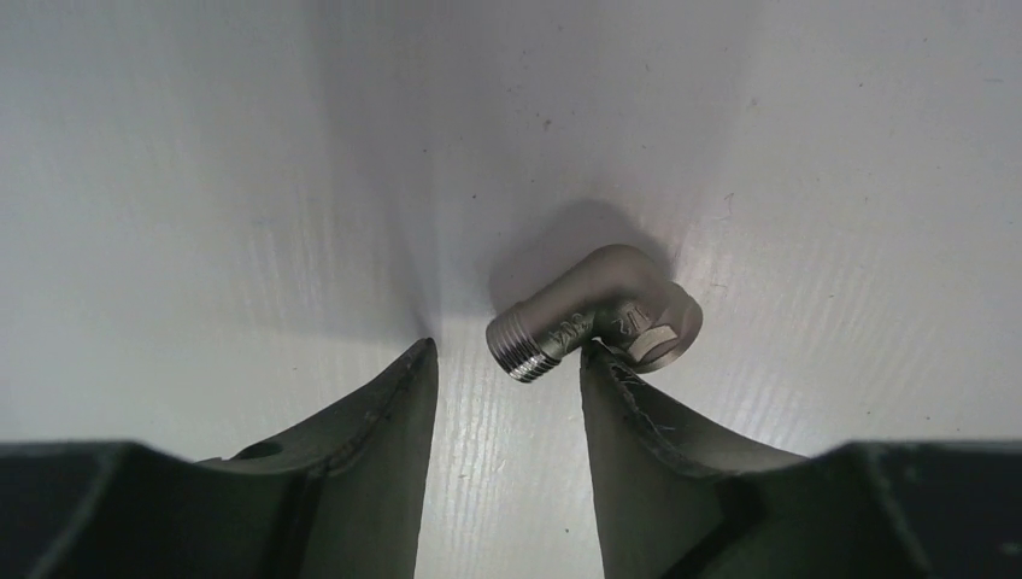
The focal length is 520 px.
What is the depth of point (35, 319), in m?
0.145
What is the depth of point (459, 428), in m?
0.171
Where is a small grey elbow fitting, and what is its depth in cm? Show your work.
Location: (615, 302)
Edge pixels: (521, 380), (670, 281)
Span in the image = √((670 − 521)² + (380 − 281)²) = 179 px
Physical span ≈ 4.9 cm
Distance = focal length × physical span / span in the image = 520 × 4.9 / 179 = 14.2 cm
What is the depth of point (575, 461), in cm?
18.0
